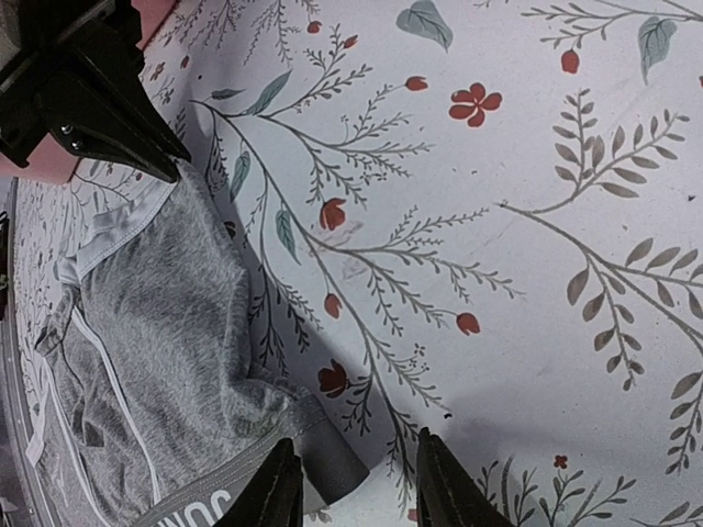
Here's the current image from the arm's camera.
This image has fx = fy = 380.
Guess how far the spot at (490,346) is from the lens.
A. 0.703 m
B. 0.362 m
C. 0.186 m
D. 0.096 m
D
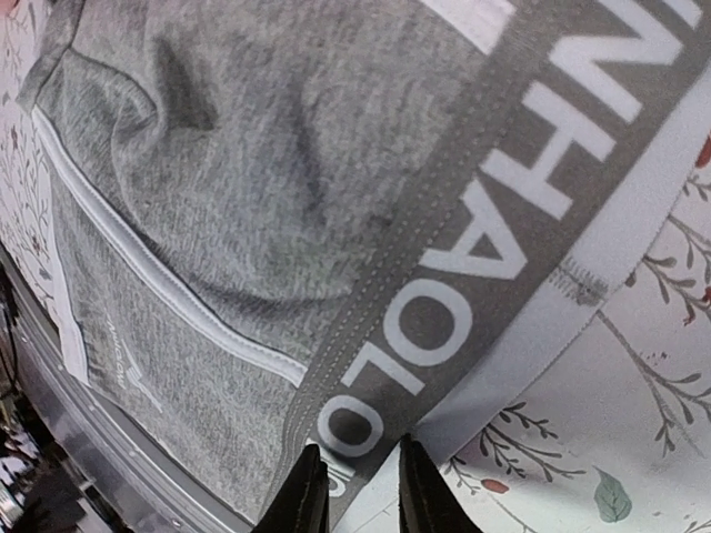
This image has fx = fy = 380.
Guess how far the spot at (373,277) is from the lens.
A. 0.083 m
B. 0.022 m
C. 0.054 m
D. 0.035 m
A
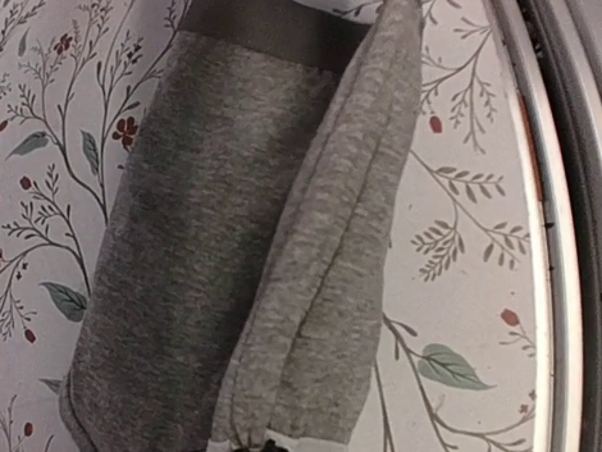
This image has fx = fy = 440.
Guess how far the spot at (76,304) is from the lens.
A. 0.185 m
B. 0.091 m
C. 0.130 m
A
